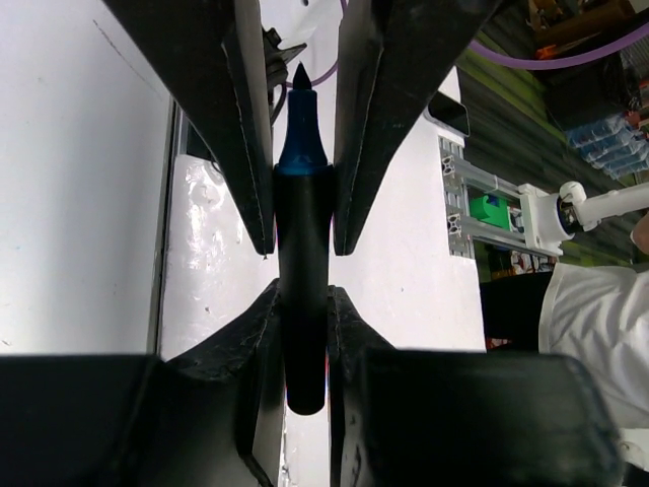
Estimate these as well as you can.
Input: I need the actual distance from the surface at x=422, y=250 to the surface at x=176, y=239, not the on-screen one. Use metres. Tell me briefly.
Output: approx 0.43 metres
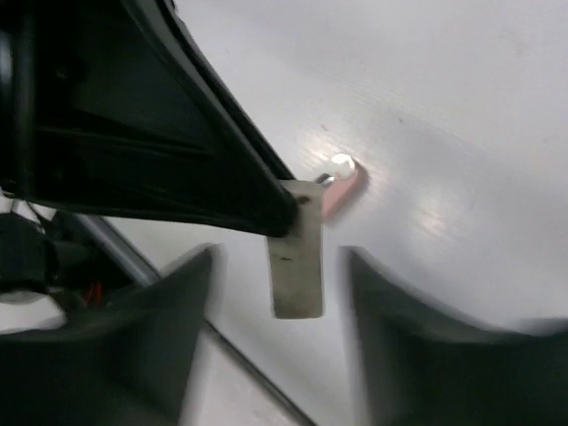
Input: I need the actual distance from the surface at x=5, y=58 to the surface at x=7, y=302, not the on-screen one. Use metres. Tell me briefly.
Output: approx 0.40 metres
